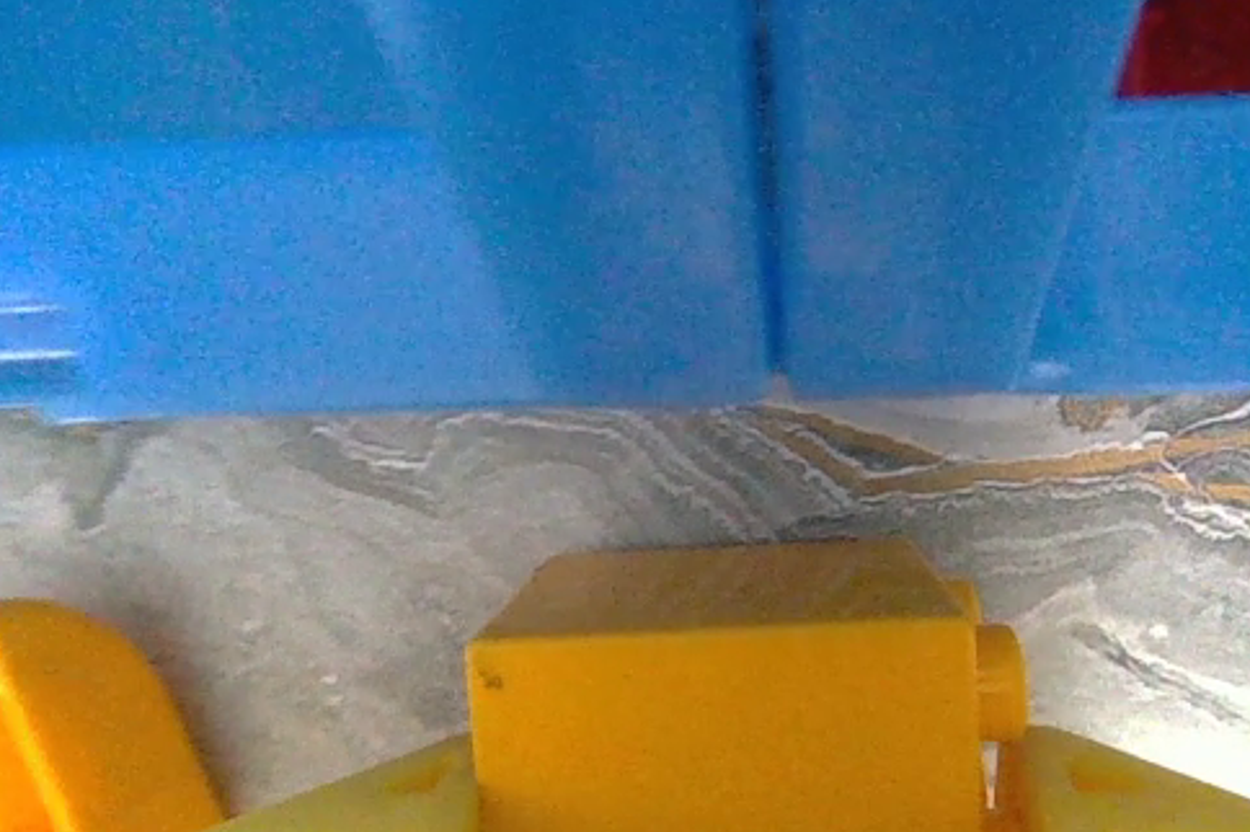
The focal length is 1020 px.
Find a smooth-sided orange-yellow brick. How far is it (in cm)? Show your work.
Pixel: (729, 735)
Endpoints: (481, 797), (979, 775)
Size in the image = √((979 - 481)² + (797 - 775)²) = 498 px
True size ≈ 3.6 cm
Depth = focal length × true size / size in the image = 1020 × 3.6 / 498 = 7.4 cm
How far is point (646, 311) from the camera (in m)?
0.051
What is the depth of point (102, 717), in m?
0.100
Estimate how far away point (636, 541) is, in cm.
11.1
